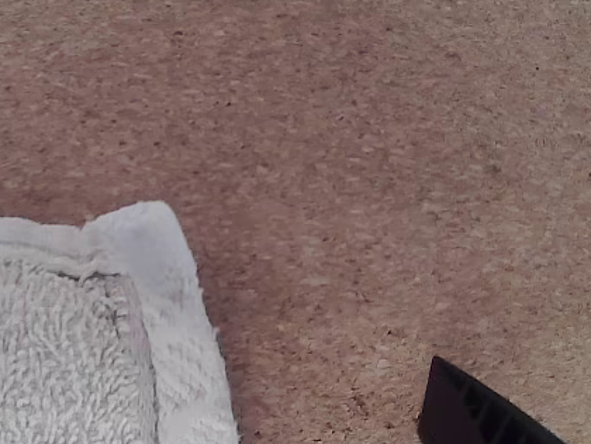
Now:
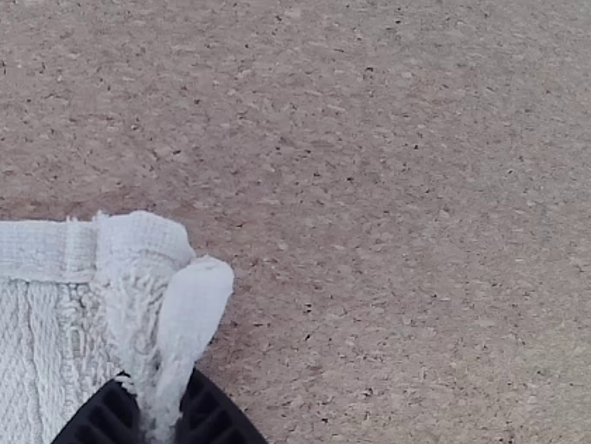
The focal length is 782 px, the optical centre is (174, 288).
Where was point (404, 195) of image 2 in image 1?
[216, 153]
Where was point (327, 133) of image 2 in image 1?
[132, 101]
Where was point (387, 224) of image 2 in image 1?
[198, 185]
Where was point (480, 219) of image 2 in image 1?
[305, 171]
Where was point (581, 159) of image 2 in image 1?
[434, 98]
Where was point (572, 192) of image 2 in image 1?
[422, 133]
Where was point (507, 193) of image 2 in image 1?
[338, 142]
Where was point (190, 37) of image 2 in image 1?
[3, 30]
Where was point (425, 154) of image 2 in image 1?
[239, 110]
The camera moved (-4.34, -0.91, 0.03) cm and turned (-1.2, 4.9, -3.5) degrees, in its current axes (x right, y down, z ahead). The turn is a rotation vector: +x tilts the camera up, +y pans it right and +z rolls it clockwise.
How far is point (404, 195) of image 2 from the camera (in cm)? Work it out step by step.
Match in image 1: (216, 153)
Lens distortion: too large to triangulate
Depth by eye ~ 13.2 cm
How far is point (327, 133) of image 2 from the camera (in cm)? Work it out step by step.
Match in image 1: (132, 101)
Lens distortion: small
With the camera's turn undone = (132, 101) rotated by (1.2, -4.9, 3.5) degrees = (76, 78)
Shift in x = 76 - 327 = -251 px
Pixels from centre = 76 - 174 = -98 px
Depth = (focal length * move right - pixels from centre * move ahead) / shift = (782 * (-4.34) - (-98) * 0.03) / (-251) = (-3393.88 - (-2.94)) / (-251) = -3390.94 / (-251) = 13.5 cm
